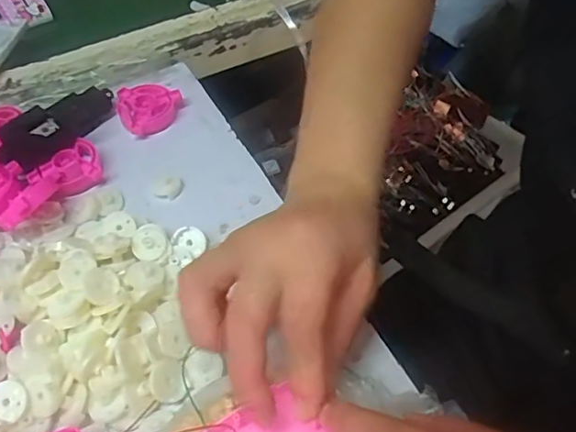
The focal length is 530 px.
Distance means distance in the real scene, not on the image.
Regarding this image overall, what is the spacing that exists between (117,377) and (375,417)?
0.147m

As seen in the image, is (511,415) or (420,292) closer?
(511,415)

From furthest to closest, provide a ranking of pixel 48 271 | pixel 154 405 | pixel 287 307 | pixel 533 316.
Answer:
pixel 533 316 > pixel 48 271 > pixel 154 405 > pixel 287 307

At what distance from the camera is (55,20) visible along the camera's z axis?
21.65 inches

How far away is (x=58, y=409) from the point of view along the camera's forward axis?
290mm

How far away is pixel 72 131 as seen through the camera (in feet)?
1.370

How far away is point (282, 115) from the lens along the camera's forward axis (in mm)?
783

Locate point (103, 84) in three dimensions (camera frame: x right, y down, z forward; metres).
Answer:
(-0.164, -0.117, 0.460)

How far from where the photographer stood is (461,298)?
0.405 meters

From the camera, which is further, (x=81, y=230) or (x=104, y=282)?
(x=81, y=230)

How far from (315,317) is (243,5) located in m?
0.388

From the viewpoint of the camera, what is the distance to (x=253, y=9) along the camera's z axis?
530 millimetres

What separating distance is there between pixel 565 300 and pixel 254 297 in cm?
22.1

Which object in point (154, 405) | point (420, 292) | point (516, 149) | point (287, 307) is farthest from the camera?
point (516, 149)

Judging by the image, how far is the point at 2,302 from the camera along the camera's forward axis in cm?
31.5

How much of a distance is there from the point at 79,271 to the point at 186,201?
0.101 m

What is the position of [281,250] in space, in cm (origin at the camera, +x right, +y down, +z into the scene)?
(-0.4, 1.7, 25.7)

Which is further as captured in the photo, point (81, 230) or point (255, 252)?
point (81, 230)

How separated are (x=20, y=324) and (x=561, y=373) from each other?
323 mm

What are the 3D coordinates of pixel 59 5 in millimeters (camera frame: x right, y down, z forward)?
(-256, -235, 573)

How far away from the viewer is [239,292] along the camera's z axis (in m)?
0.255

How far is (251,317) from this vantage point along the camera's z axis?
25.2 cm
